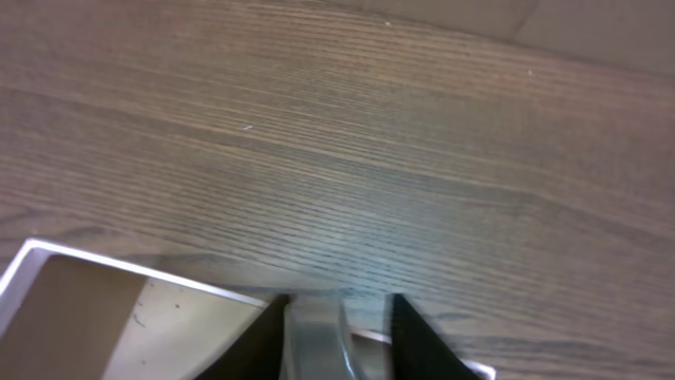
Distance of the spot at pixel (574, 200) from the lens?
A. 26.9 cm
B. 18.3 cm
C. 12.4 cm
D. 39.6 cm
A.

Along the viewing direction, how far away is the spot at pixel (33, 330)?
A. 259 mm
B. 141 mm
B.

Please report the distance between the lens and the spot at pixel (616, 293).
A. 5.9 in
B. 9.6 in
B.

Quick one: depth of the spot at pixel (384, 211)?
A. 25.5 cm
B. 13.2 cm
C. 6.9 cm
A.

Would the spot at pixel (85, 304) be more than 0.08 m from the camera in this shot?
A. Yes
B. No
A.

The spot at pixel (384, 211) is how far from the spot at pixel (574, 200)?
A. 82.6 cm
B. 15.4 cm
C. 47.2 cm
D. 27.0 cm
B.

